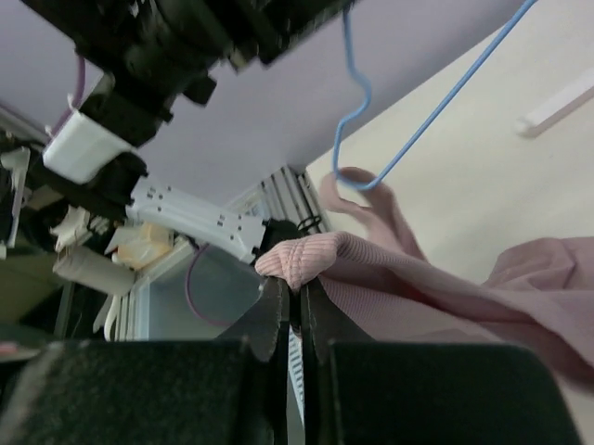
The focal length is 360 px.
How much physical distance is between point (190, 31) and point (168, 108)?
106 millimetres

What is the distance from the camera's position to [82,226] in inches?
24.41

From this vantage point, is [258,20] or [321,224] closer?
[258,20]

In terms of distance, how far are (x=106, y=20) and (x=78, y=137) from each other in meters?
0.158

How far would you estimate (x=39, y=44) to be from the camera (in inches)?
22.65

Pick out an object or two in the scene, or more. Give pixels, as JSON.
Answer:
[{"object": "hanger", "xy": [445, 104]}]

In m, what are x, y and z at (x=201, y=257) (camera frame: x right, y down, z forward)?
(-0.239, 0.074, 0.877)

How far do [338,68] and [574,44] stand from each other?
1.316 ft

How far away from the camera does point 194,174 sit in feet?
2.685

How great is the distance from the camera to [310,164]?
2.896ft

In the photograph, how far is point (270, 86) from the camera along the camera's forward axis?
71.9 centimetres

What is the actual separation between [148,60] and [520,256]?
1.539 feet

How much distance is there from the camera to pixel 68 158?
39.9 cm

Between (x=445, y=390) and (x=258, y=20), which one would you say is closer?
(x=445, y=390)

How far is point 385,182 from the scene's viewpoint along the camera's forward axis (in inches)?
26.64

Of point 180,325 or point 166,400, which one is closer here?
point 166,400

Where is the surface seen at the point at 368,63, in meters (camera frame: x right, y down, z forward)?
(0.137, -0.333, 0.737)

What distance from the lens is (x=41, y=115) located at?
0.651m
